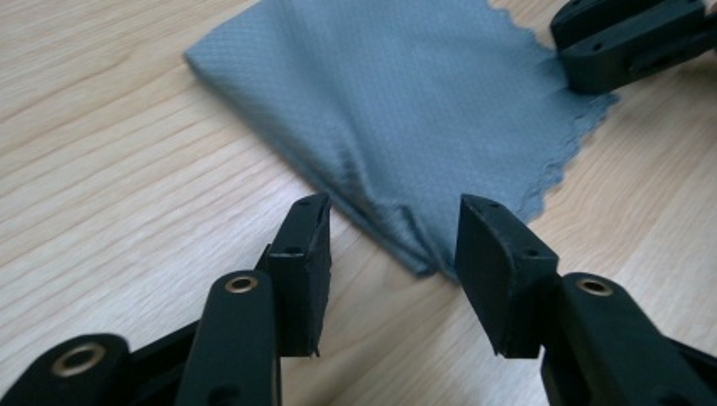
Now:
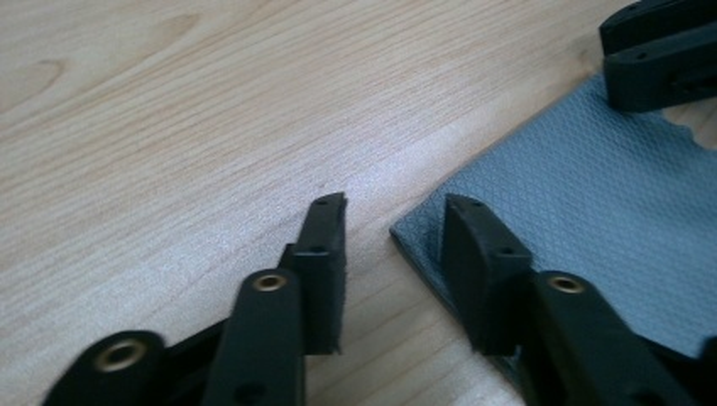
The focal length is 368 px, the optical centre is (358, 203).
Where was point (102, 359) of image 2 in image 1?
on the gripper
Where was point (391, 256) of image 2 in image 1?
[190, 88]
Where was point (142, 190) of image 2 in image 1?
out of view
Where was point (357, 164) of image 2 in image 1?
[167, 30]
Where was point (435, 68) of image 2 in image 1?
out of view
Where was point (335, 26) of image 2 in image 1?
out of view
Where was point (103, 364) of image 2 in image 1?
on the gripper
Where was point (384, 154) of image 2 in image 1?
[192, 22]
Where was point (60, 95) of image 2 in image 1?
out of view
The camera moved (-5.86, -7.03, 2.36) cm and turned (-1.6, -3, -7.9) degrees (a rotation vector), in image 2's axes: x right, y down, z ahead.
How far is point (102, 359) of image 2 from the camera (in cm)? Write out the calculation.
In image 1: it moves with the camera, so can't triangulate
Depth by eye ≈ 5.5 cm
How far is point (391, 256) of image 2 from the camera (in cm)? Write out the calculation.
In image 1: (190, 88)
Lens distortion: small
With the camera's turn undone = (190, 88) rotated by (1.6, 3, 7.9) degrees = (229, 59)
Disparity in y = 59 - 256 = -197 px
Pixels from centre = 59 - 203 = -144 px
Depth = (focal length × move down - pixels from centre × move ahead) / disparity = (368 × (-7.03) - (-144) × 2.36) / (-197) = (-2587.04 - (-339.84)) / (-197) = -2247.2 / (-197) = 11.4 cm
